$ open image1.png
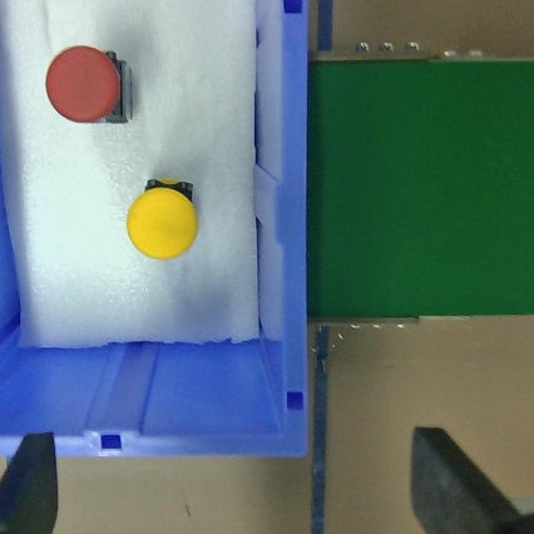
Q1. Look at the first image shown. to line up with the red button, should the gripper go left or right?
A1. Left

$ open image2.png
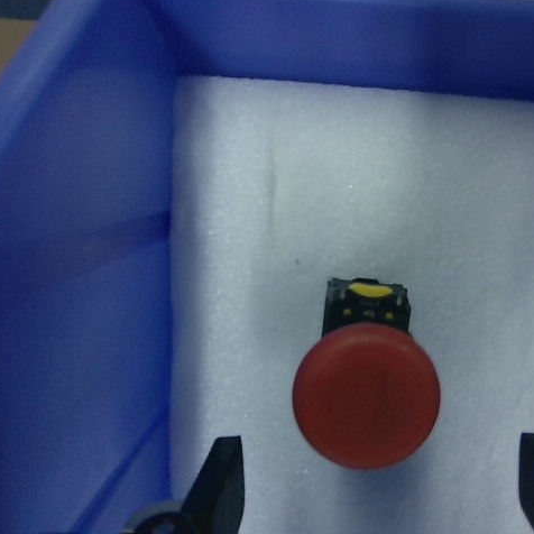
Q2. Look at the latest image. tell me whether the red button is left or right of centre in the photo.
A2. Right

